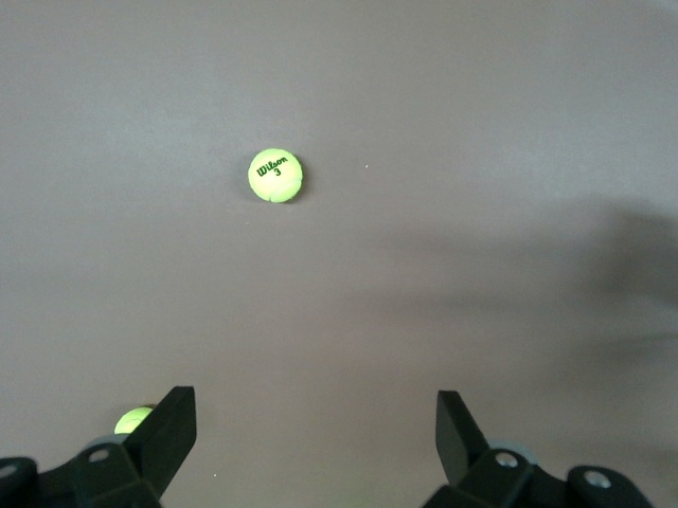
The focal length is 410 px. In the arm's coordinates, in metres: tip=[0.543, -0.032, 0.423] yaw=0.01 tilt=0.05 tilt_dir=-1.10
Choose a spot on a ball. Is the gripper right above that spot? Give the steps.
Ball: at (273, 174)
Where the gripper would land: (328, 261)
Offset right in the image ≈ -0.064 m
Offset up in the image ≈ 0.121 m
Image right, in the arm's axes = (cos(yaw), sin(yaw)) = (cos(0.01), sin(0.01)) = (1.000, 0.010)
Image up, in the arm's axes = (-sin(yaw), cos(yaw)) = (-0.010, 1.000)
Move = offset right × image right + offset up × image up = -0.064 × (1.000, 0.010) + 0.121 × (-0.010, 1.000) = (-0.065, 0.120) m
Target = tip + move = (0.543, -0.032) + (-0.065, 0.120) = (0.478, 0.088) m
Distance to move = √((-0.065)² + 0.120²) = 0.136 m
Lined up (within 0.02 m)? 0.136 ≥ 0.02, so no
